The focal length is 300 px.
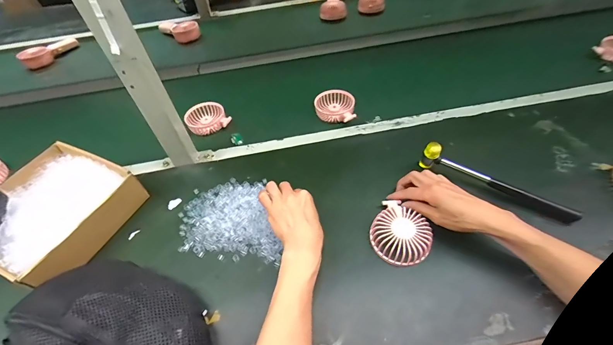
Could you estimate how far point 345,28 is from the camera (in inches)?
43.25

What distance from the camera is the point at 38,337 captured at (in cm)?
34.7

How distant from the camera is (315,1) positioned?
110.6 cm

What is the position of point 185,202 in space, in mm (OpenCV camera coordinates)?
(-215, 53, 540)

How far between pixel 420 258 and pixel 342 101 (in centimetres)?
42.6

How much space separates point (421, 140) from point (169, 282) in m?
0.493

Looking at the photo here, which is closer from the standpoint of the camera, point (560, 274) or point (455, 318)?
point (560, 274)

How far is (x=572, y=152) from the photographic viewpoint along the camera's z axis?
1.803 ft

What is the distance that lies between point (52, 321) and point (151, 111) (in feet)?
1.038

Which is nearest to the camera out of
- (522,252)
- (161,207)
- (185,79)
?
(522,252)

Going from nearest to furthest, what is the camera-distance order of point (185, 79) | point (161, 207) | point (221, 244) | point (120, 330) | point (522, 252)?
point (120, 330), point (522, 252), point (221, 244), point (161, 207), point (185, 79)

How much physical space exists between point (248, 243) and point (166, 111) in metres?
0.264

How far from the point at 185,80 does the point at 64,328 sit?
70.3cm

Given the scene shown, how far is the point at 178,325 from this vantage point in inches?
14.66

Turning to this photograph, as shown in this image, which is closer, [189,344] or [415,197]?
[189,344]

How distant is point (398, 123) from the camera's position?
0.641 metres

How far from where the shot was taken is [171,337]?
361 millimetres

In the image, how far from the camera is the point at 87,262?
1.487 ft

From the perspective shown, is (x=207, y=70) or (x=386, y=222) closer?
(x=386, y=222)

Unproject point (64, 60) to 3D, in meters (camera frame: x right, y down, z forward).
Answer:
(-0.824, -0.383, 1.034)

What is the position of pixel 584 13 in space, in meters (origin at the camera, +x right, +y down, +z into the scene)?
(0.870, -0.498, 0.948)

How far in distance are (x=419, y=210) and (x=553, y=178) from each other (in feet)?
0.830

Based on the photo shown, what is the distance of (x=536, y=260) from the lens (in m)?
0.386
